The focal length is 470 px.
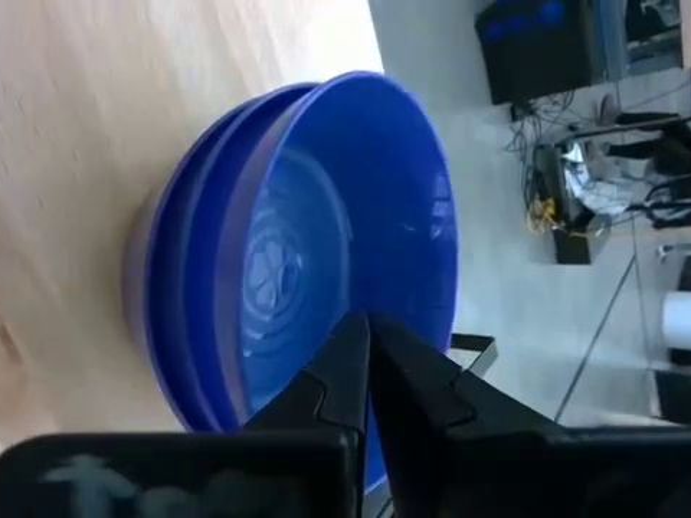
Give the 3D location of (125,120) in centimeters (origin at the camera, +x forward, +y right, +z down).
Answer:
(14.8, -7.1, -4.5)

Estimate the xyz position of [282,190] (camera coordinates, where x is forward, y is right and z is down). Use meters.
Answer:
(0.170, -0.023, -0.025)

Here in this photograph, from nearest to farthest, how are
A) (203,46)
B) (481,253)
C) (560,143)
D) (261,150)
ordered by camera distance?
(261,150) < (203,46) < (481,253) < (560,143)

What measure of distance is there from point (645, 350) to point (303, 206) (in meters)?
4.984

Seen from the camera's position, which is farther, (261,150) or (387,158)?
(387,158)

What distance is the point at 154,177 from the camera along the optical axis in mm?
155

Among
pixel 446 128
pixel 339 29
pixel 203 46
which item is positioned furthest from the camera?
pixel 446 128

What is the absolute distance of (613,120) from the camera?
289.9cm

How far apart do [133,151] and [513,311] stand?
2485 mm

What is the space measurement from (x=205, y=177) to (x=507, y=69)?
2424 millimetres

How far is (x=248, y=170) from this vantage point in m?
0.113

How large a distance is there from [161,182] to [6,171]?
45mm

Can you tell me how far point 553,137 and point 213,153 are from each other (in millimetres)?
2943

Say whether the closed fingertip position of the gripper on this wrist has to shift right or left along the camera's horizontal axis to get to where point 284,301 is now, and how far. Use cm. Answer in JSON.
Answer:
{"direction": "left", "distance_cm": 3.1}

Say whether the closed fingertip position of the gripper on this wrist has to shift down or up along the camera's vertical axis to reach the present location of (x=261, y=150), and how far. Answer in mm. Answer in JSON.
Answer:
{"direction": "up", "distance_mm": 45}

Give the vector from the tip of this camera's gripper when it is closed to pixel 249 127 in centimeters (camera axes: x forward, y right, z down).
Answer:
(1.2, -3.3, -5.3)

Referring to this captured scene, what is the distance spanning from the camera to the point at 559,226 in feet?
8.923

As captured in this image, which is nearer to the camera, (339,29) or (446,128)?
(339,29)

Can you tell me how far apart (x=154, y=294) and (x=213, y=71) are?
0.097m

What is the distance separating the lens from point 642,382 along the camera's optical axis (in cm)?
427.0

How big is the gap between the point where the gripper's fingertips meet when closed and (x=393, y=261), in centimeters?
8.8

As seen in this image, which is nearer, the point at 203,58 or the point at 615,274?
the point at 203,58

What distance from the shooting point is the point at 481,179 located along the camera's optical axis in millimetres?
2218

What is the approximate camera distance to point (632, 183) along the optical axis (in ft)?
9.060

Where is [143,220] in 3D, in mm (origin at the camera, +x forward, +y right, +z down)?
(151, -66, -13)

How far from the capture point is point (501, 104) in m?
2.380

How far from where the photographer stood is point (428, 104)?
1.906 metres
